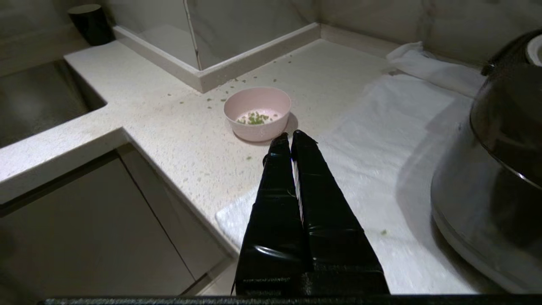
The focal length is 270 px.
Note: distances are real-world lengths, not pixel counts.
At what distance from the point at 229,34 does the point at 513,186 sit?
1.865 ft

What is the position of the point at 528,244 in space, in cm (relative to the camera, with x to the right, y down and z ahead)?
(19.5, 6.8, 20.1)

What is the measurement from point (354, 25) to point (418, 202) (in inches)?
21.82

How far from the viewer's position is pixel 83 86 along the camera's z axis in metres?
0.786

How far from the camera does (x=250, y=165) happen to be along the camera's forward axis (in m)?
0.439

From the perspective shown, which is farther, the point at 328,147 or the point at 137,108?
the point at 137,108

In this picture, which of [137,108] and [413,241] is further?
[137,108]

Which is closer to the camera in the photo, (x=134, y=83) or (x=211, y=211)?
(x=211, y=211)

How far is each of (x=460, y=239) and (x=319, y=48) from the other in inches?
24.71

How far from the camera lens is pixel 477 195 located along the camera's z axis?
0.221 metres

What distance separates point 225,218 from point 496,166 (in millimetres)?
282

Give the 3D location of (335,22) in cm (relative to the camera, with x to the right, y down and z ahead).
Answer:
(19.0, -37.2, 76.6)

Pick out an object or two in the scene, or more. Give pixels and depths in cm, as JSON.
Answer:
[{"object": "pink bowl", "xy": [258, 113], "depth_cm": 54.2}, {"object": "rice cooker", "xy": [499, 161], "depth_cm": 19.7}]

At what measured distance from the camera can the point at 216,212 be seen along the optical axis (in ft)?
1.174

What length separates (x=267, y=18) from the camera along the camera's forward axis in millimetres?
660

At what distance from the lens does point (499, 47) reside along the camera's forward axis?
0.529 metres

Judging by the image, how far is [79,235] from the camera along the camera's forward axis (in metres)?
0.599

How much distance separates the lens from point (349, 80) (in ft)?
2.024
